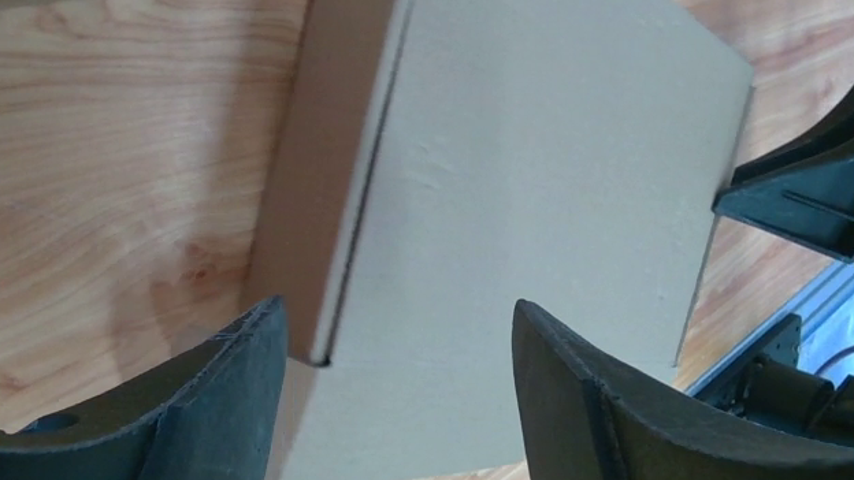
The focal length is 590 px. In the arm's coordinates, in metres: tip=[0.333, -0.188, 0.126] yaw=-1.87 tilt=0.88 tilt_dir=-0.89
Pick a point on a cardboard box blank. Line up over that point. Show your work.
Cardboard box blank: pixel (507, 152)
Going straight down, the gripper lands at: (237, 233)
Offset right in the picture ~ 0.087 m
Offset up in the picture ~ 0.035 m
Picture right, in the arm's axes = (cos(yaw), sin(yaw)) = (cos(-1.87), sin(-1.87)) = (-0.295, -0.956)
Picture up, in the arm's axes = (-sin(yaw), cos(yaw)) = (0.956, -0.295)
Move = offset right * picture right + offset up * picture up = 0.087 * (-0.295, -0.956) + 0.035 * (0.956, -0.295) = (0.008, -0.093) m
Goal = tip + move = (0.333, -0.188) + (0.008, -0.093) = (0.341, -0.281) m
Length of the move = sqrt(0.008**2 + (-0.093)**2) = 0.093 m
Lined up before the move (within 0.02 m)? 0.093 >= 0.02, so no
